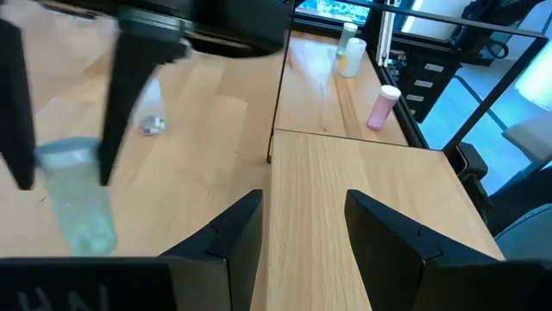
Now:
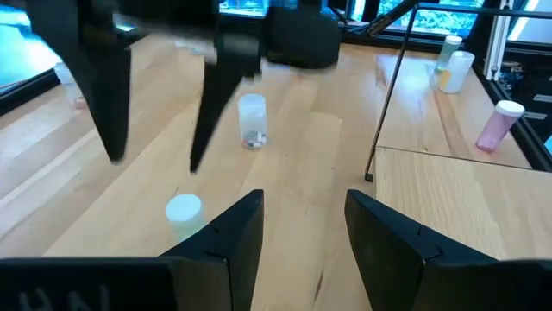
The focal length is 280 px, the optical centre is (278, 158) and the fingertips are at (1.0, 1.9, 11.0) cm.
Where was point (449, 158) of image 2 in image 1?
[340, 138]
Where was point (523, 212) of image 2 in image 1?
[395, 184]
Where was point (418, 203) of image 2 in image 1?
[310, 182]
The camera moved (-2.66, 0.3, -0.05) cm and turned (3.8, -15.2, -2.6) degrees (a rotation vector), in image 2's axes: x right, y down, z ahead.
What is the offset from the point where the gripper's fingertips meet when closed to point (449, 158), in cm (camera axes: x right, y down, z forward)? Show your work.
Match in image 1: (340, 138)
Lens distortion: small, but there's too little parallax to triangulate reliably
Estimated depth ≈ 28.1 cm
Right of the camera = (x - centre x) × depth / focal length = (449 - 278) × 28.1 / 280 = 17.2 cm
Down from the camera = (y - centre y) × depth / focal length = (158 - 158) × 28.1 / 280 = 0.0 cm
From the fingertips = (right, down, depth) - fingertips = (17.2, 0.0, 28.1) - (1.0, 1.9, 11.0) = (16.2, -1.9, 17.1) cm
Between the fingers? no
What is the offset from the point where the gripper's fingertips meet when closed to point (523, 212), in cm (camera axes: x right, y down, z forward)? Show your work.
Match in image 1: (395, 184)
Lens distortion: small, but there's too little parallax to triangulate reliably
Estimated depth ≈ 23.2 cm
Right of the camera ≈ 20.6 cm
Down from the camera ≈ 4.5 cm
From the fingertips = (right, down, depth) - fingertips = (20.6, 4.5, 23.2) - (1.0, 1.9, 11.0) = (19.6, 2.6, 12.2) cm
Between the fingers? no
